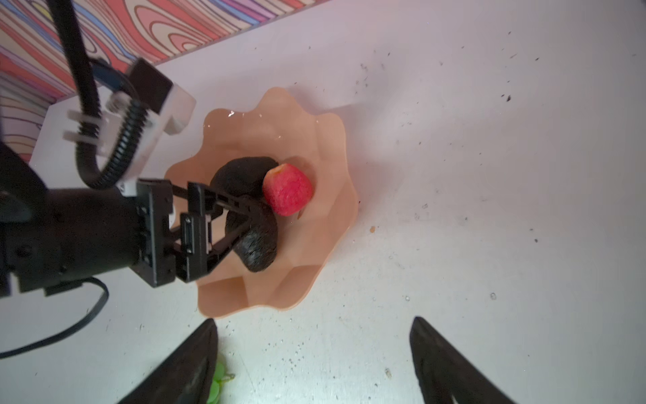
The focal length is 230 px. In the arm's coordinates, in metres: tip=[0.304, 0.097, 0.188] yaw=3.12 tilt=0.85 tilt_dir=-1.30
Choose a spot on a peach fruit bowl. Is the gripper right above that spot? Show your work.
Peach fruit bowl: at (315, 140)
Spot straight below the gripper: (357, 300)
Offset right in the image ≈ -0.035 m
Offset up in the image ≈ 0.174 m
Image right, in the arm's axes = (cos(yaw), sin(yaw)) = (cos(3.12), sin(3.12)) = (-1.000, 0.022)
Image up, in the arm's axes = (-sin(yaw), cos(yaw)) = (-0.022, -1.000)
Move = offset right × image right + offset up × image up = -0.035 × (-1.000, 0.022) + 0.174 × (-0.022, -1.000) = (0.031, -0.175) m
Goal = tip + move = (0.304, 0.097) + (0.031, -0.175) = (0.335, -0.078) m
Length of the move = √(0.031² + (-0.175)²) = 0.178 m
Lined up (within 0.02 m)? 0.178 ≥ 0.02, so no
